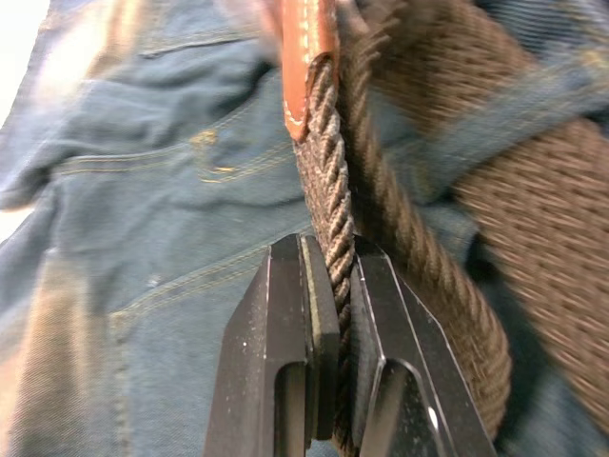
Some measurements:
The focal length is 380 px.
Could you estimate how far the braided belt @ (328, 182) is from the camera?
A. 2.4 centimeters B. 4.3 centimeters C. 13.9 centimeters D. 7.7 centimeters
D. 7.7 centimeters
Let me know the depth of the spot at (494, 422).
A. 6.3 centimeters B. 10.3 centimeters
B. 10.3 centimeters
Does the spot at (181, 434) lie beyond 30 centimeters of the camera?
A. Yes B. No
B. No
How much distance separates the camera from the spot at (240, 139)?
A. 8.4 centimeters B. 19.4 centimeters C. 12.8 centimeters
B. 19.4 centimeters
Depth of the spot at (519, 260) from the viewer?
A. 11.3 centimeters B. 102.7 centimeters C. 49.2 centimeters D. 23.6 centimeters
A. 11.3 centimeters
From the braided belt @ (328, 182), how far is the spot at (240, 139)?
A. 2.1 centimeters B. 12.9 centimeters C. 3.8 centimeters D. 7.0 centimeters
B. 12.9 centimeters
